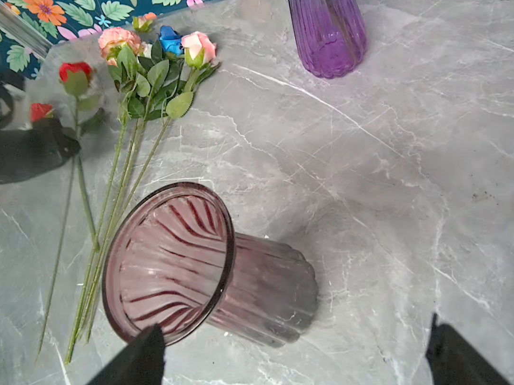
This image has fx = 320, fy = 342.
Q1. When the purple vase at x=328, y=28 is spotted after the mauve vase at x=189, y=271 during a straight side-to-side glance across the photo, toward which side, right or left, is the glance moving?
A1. Right

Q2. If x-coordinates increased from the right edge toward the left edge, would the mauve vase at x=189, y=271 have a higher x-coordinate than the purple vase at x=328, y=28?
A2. Yes

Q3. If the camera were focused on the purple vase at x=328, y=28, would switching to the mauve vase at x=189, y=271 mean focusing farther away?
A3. No

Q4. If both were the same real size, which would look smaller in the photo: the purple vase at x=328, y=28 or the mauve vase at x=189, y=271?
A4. The purple vase

